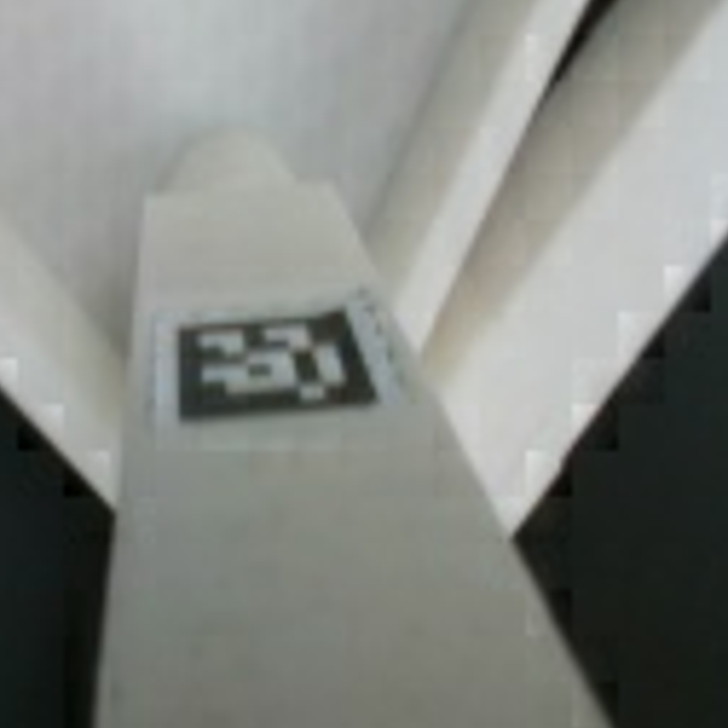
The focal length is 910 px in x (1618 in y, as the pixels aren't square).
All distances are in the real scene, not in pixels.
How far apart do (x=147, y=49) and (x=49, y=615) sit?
68 mm

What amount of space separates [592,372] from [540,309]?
1.2cm

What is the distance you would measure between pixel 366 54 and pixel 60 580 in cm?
8.5

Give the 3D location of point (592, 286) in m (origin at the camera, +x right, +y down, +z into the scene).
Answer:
(0.039, -0.008, 0.164)

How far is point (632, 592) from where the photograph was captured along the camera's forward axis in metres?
0.207

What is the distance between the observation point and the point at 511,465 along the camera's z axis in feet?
0.545

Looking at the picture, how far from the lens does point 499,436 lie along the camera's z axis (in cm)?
16.5

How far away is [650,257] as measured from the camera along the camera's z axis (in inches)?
6.49

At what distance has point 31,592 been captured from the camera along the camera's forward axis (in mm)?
179

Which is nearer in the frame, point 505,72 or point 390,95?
point 505,72

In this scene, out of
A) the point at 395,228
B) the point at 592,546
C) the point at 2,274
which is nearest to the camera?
the point at 2,274

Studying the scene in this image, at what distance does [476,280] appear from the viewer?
0.540ft

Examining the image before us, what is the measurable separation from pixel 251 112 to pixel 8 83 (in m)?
0.044

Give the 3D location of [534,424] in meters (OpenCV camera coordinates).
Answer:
(0.030, 0.006, 0.166)

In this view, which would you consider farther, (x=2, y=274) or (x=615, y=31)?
(x=615, y=31)

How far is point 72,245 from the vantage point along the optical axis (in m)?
0.167

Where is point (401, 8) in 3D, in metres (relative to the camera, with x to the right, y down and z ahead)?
(0.007, -0.037, 0.173)

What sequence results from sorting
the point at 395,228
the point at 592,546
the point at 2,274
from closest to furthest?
the point at 2,274
the point at 395,228
the point at 592,546

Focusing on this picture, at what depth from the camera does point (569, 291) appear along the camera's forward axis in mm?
163

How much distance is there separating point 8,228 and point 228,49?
0.147 feet

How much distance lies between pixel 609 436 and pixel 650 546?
1.8cm

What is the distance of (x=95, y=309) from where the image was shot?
17.0cm
